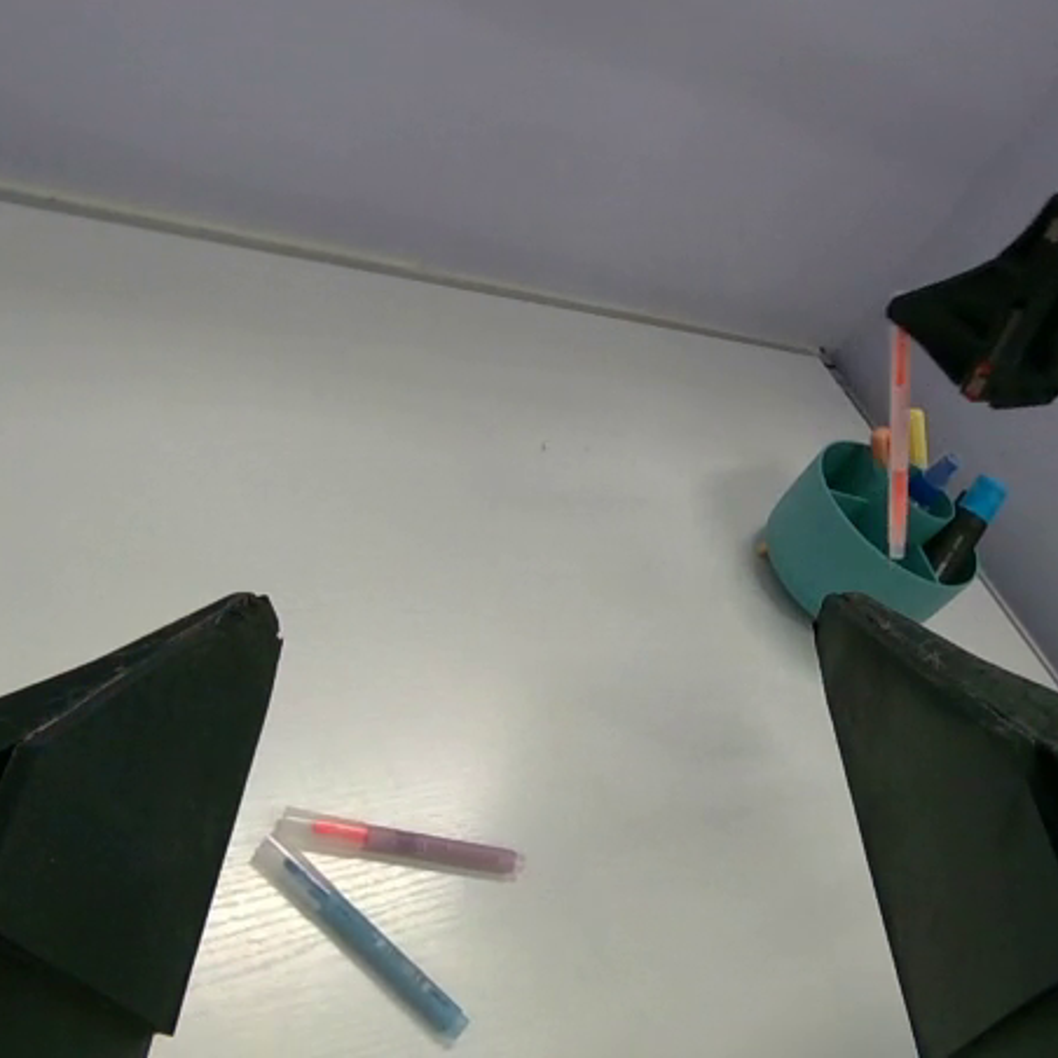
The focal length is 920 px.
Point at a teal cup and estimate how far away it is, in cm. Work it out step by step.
Position in the image: (825, 530)
Opposite edges: (798, 476), (934, 612)
Apparent span = sqrt((934 - 798)**2 + (612 - 476)**2) = 192 px
Actual span ~ 13.9 cm
Depth = focal length * actual span / apparent span = 920 * 13.9 / 192 = 66.6 cm
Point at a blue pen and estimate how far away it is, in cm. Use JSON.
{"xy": [279, 860], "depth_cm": 40.4}
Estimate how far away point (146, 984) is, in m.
0.11
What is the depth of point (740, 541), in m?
0.74
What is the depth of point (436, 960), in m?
0.41
